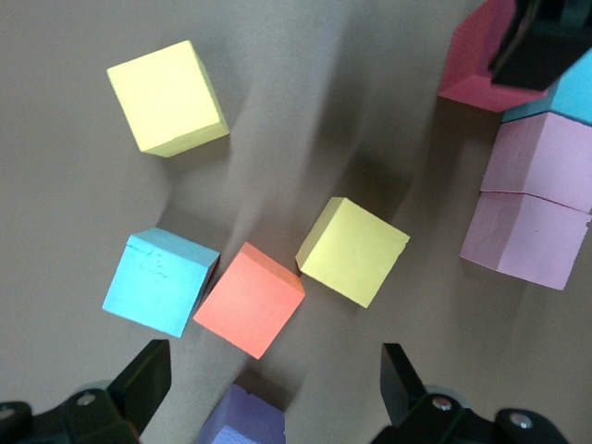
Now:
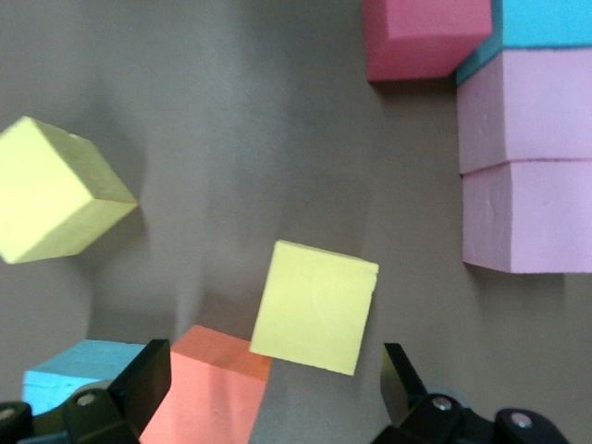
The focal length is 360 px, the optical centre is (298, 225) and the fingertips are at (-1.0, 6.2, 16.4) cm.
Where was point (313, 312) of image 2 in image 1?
[354, 255]
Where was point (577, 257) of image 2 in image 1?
[543, 273]
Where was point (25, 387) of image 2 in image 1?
[128, 247]
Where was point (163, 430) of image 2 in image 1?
[219, 307]
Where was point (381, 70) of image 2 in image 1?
[451, 93]
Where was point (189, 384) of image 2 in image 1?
[248, 280]
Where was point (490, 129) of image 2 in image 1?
[517, 165]
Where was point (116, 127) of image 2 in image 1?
[229, 63]
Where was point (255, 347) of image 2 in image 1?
[305, 268]
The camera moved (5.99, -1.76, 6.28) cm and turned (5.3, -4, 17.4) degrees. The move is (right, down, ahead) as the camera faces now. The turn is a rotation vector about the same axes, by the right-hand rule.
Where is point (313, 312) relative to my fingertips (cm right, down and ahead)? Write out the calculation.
Same point in image 1: (354, 255)
Lens distortion: small
Without the rotation = (354, 255) rotated by (-5.3, 4, -17.4) degrees = (392, 267)
Shift in x = 392 − 313 = 79 px
Pixels from centre = 392 − 298 = 94 px
Depth = (focal length × move right − pixels from centre × move ahead) / shift = (360 × 5.99 − 94 × 6.28) / 79 = (2156.4 − 590.32) / 79 = 1566.08 / 79 = 19.8 cm
Right of the camera = (x − centre x) × depth / focal length = (313 − 298) × 19.8 / 360 = 0.8 cm
Down from the camera = (y − centre y) × depth / focal length = (312 − 225) × 19.8 / 360 = 4.8 cm
From the fingertips = (right, down, depth) − fingertips = (0.8, 4.8, 19.8) − (-1.0, 6.2, 16.4) = (1.8, -1.4, 3.4) cm
If I closed now, would that point be between the fingertips? no
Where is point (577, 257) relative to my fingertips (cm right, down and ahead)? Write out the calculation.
Same point in image 1: (543, 273)
Lens distortion: small
Without the rotation = (543, 273) rotated by (-5.3, 4, -17.4) degrees = (592, 226)
Shift in y = 226 − 257 = -31 px
Pixels from centre = 226 − 225 = 1 px
Depth = (focal length × move down − pixels from centre × move ahead) / shift = (360 × (-1.76) − 1 × 6.28) / (-31) = (-633.6 − 6.28) / (-31) = -639.88 / (-31) = 20.6 cm
Right of the camera ≈ 16.2 cm
Down from the camera ≈ 1.8 cm
From the fingertips = (right, down, depth) − fingertips = (16.2, 1.8, 20.6) − (-1.0, 6.2, 16.4) = (17.2, -4.4, 4.2) cm
If I closed now, would that point be between the fingertips? no
